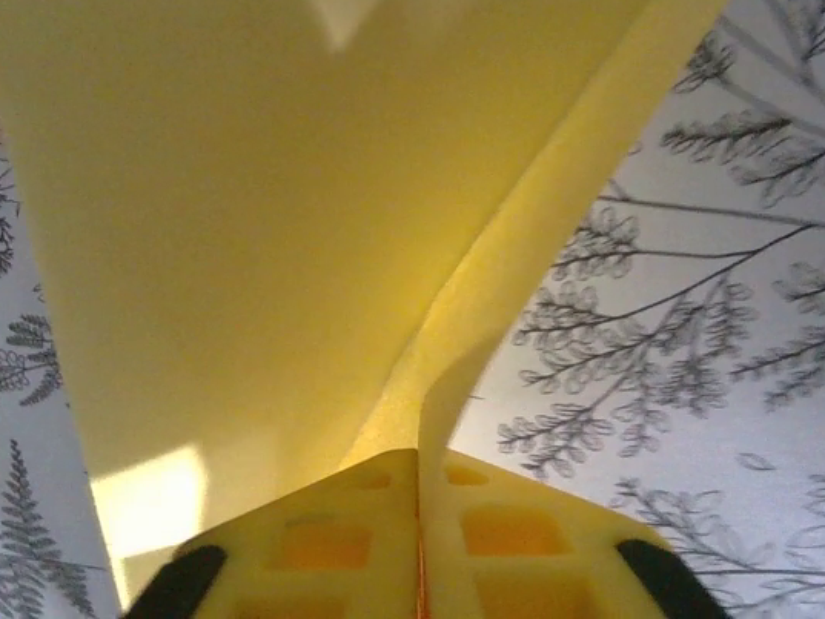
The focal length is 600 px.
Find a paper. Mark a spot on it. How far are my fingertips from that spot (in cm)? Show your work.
Where the fingertips would meet: at (419, 478), depth ≈ 9.3 cm
Paper: at (272, 251), depth ≈ 10.8 cm
Forward = object depth - fingertip depth = 10.8 - 9.3 = 1.5 cm
Right of the fingertips ≈ -2.6 cm
Down from the fingertips ≈ -3.5 cm
Total distance = √(forward² + right² + down²) = √(1.5² + (-2.6)² + (-3.5)²) = 4.6 cm
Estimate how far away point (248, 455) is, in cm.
12.2
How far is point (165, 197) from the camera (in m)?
0.11
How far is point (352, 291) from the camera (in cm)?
10.9
